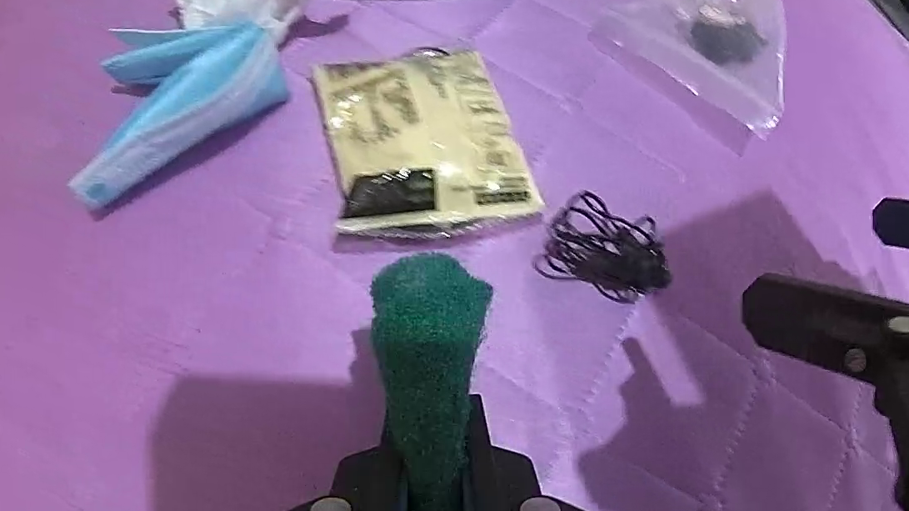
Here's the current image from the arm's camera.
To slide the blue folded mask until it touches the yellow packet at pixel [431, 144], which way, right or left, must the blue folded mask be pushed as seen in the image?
Right.
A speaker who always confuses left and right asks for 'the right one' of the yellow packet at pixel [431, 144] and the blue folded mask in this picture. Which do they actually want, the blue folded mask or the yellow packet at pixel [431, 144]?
The blue folded mask.
